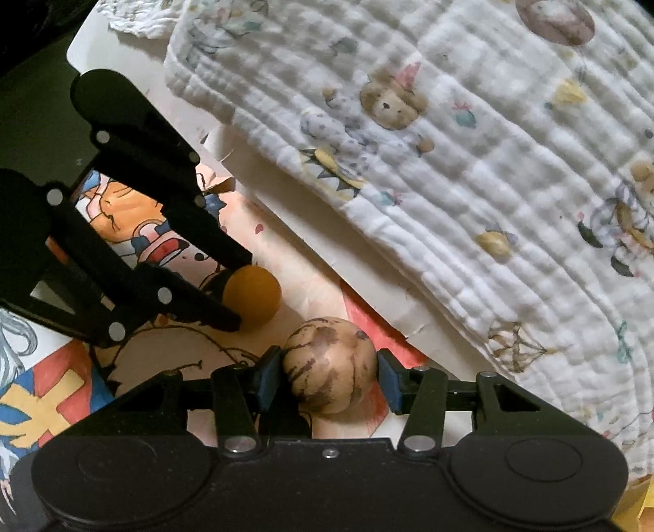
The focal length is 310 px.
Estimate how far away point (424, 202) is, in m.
0.130
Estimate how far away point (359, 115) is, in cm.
12.6
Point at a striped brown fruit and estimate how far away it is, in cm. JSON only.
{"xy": [330, 359], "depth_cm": 12.9}
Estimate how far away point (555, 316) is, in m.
0.110
